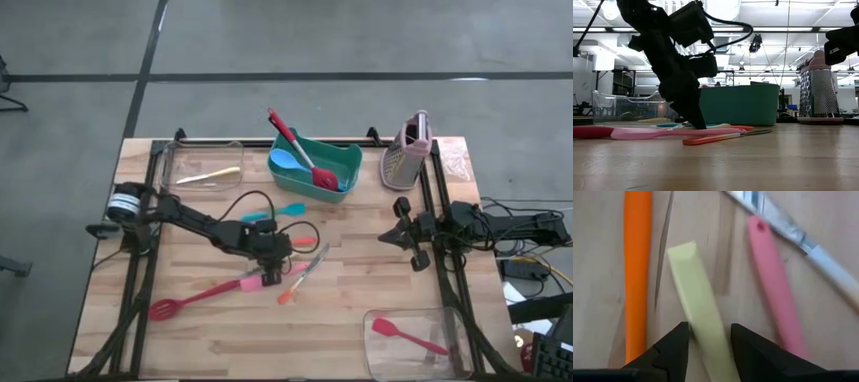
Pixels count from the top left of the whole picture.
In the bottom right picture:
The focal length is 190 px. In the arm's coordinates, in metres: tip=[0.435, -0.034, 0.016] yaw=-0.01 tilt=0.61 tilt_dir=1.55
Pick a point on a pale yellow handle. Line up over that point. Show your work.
Pale yellow handle: pixel (700, 313)
Going straight down, the gripper lands at: (710, 330)
Gap right in the picture ≈ -0.005 m
Gap up in the picture ≈ 0.009 m
Picture right, in the arm's axes = (cos(yaw), sin(yaw)) = (cos(-0.01), sin(-0.01)) = (1.000, -0.010)
Picture up, in the arm's axes = (-sin(yaw), cos(yaw)) = (0.010, 1.000)
Move = gap right × picture right + gap up × picture up = -0.005 × (1.000, -0.010) + 0.009 × (0.010, 1.000) = (-0.005, 0.009) m
Target = tip + move = (0.435, -0.034) + (-0.005, 0.009) = (0.430, -0.025) m
Distance to move = √((-0.005)² + 0.009²) = 0.010 m
Lined up to begin with (within 0.02 m)? 0.010 < 0.02, so yes
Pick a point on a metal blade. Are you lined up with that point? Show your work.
Metal blade: pixel (779, 223)
Going straight down, the gripper lands at: (710, 330)
Gap right in the picture ≈ 0.044 m
Gap up in the picture ≈ 0.064 m
Picture right, in the arm's axes = (cos(yaw), sin(yaw)) = (cos(-0.01), sin(-0.01)) = (1.000, -0.010)
Picture up, in the arm's axes = (-sin(yaw), cos(yaw)) = (0.010, 1.000)
Move = gap right × picture right + gap up × picture up = 0.044 × (1.000, -0.010) + 0.064 × (0.010, 1.000) = (0.045, 0.064) m
Target = tip + move = (0.435, -0.034) + (0.045, 0.064) = (0.480, 0.030) m
Distance to move = √(0.045² + 0.064²) = 0.078 m
Lined up (within 0.02 m)? 0.078 ≥ 0.02, so no
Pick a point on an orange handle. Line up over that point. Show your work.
Orange handle: pixel (638, 266)
Going straight down, the gripper lands at: (710, 330)
Gap right in the picture ≈ -0.041 m
Gap up in the picture ≈ 0.036 m
Picture right, in the arm's axes = (cos(yaw), sin(yaw)) = (cos(-0.01), sin(-0.01)) = (1.000, -0.010)
Picture up, in the arm's axes = (-sin(yaw), cos(yaw)) = (0.010, 1.000)
Move = gap right × picture right + gap up × picture up = -0.041 × (1.000, -0.010) + 0.036 × (0.010, 1.000) = (-0.041, 0.036) m
Target = tip + move = (0.435, -0.034) + (-0.041, 0.036) = (0.394, 0.002) m
Distance to move = √((-0.041)² + 0.036²) = 0.055 m
Lined up to begin with (within 0.02 m)? 0.055 ≥ 0.02, so no
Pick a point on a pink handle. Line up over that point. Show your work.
Pink handle: pixel (773, 278)
Going straight down, the gripper lands at: (710, 330)
Gap right in the picture ≈ 0.037 m
Gap up in the picture ≈ 0.028 m
Picture right, in the arm's axes = (cos(yaw), sin(yaw)) = (cos(-0.01), sin(-0.01)) = (1.000, -0.010)
Picture up, in the arm's axes = (-sin(yaw), cos(yaw)) = (0.010, 1.000)
Move = gap right × picture right + gap up × picture up = 0.037 × (1.000, -0.010) + 0.028 × (0.010, 1.000) = (0.037, 0.028) m
Target = tip + move = (0.435, -0.034) + (0.037, 0.028) = (0.472, -0.006) m
Distance to move = √(0.037² + 0.028²) = 0.046 m
Lined up to begin with (within 0.02 m)? 0.046 ≥ 0.02, so no
